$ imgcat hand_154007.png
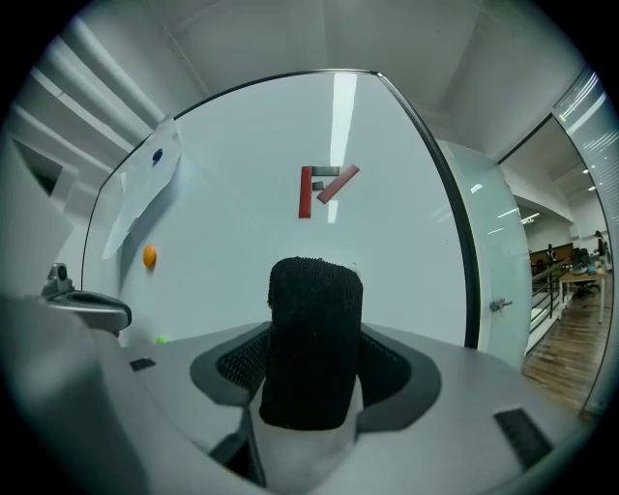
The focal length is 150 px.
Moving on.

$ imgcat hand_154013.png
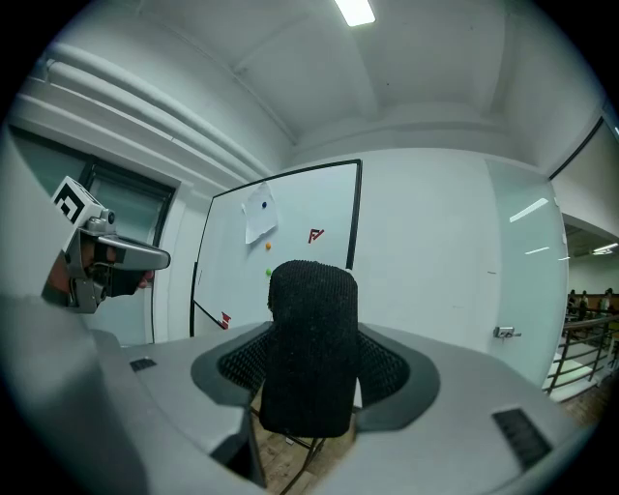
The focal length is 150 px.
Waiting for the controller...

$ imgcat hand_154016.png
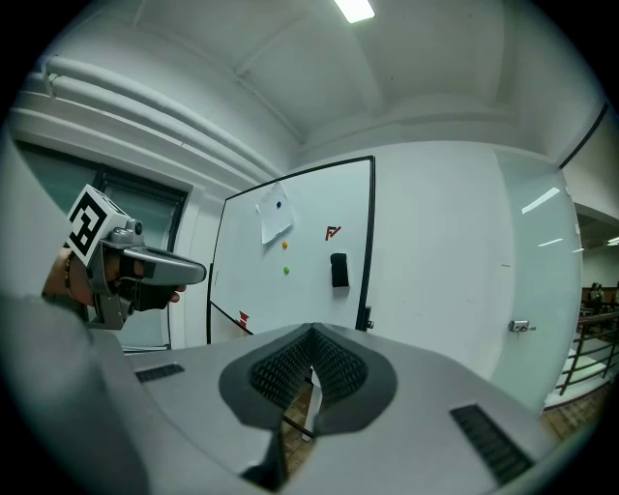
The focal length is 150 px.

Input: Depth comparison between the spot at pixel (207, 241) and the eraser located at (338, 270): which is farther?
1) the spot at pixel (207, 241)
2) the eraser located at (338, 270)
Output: 1
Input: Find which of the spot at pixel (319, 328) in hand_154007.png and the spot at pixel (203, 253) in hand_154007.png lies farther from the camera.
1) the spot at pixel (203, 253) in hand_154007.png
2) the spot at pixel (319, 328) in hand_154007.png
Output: 1
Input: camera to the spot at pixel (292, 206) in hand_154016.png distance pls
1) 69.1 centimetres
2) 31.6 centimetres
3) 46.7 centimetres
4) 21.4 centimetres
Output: 1
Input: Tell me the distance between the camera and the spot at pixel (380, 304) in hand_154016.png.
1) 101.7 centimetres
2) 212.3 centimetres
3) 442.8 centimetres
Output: 1
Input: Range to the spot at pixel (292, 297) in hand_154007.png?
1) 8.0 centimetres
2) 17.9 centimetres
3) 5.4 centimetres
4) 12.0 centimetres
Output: 1
